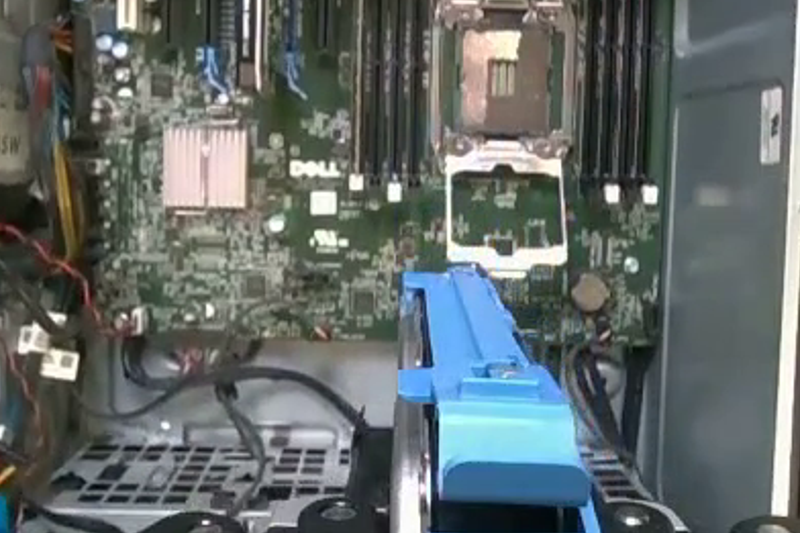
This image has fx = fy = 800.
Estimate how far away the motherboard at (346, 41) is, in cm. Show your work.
Physical size ≈ 31.3 cm
Edges: (80, 39), (666, 45)
Size in pixels = sqrt((666 - 80)^2 + (45 - 39)^2) = 586 px
Distance from the camera = focal length * physical size / size in pixels = 800 * 31.3 / 586 = 42.7 cm
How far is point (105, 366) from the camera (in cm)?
44.6
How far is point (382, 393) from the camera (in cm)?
44.9
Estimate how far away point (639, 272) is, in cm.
44.3
